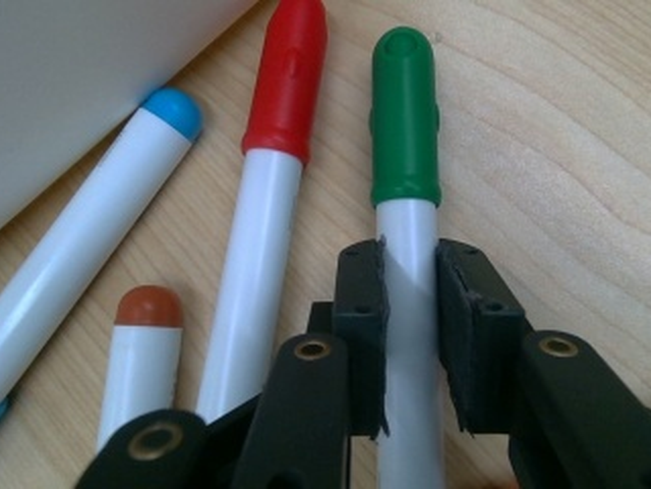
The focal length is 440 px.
1. the green cap located at (403, 115) how wide
Answer in mm. Format: JSON
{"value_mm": 14}
2. Please compute the straight-line distance between the green cap located at (403, 115) and the red-capped marker located at (275, 143). Answer in mm. Format: JSON
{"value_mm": 35}
3. what depth is the green cap located at (403, 115) at
Answer in mm. Format: JSON
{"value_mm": 89}
